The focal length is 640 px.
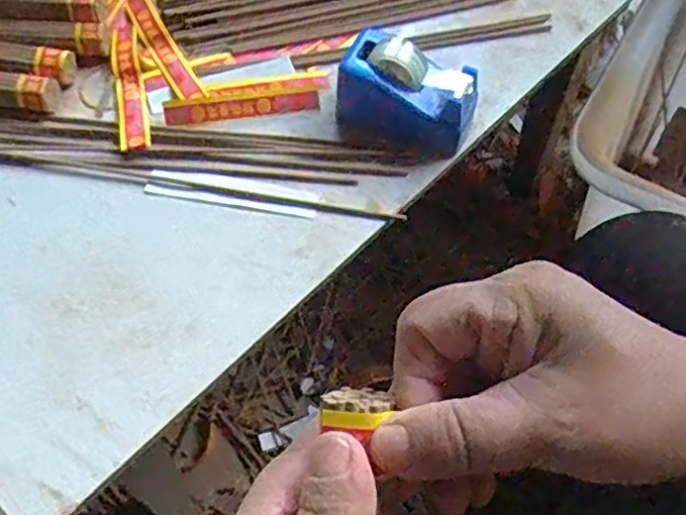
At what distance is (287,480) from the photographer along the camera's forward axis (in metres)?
0.196

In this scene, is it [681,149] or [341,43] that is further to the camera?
[681,149]

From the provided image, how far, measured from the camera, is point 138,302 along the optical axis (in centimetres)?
41.9

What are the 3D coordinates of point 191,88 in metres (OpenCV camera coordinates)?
(-0.116, -0.129, 0.498)

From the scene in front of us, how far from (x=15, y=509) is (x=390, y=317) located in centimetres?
58.4

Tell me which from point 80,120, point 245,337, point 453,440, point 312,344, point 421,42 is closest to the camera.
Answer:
point 453,440

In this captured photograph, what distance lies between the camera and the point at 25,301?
42.2 centimetres

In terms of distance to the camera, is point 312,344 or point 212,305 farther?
point 312,344

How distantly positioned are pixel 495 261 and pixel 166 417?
1.950 ft

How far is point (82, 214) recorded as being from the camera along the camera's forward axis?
0.452 metres

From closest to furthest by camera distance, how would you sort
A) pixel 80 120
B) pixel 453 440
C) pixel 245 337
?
pixel 453 440, pixel 245 337, pixel 80 120

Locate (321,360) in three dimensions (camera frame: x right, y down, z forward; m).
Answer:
(-0.029, 0.137, 0.863)

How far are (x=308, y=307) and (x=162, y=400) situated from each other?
49.4cm

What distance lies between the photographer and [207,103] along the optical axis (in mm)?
493

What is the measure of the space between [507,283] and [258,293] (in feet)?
0.840

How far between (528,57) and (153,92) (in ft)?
0.988

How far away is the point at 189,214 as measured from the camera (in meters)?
0.451

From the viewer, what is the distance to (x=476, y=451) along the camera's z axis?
0.593 feet

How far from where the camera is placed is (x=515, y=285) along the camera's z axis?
19.0cm

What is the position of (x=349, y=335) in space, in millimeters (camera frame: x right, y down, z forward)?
(10, 106, 878)

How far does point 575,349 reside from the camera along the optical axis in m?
0.182

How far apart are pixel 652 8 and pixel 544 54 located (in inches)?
15.03

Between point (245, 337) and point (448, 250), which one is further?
point (448, 250)
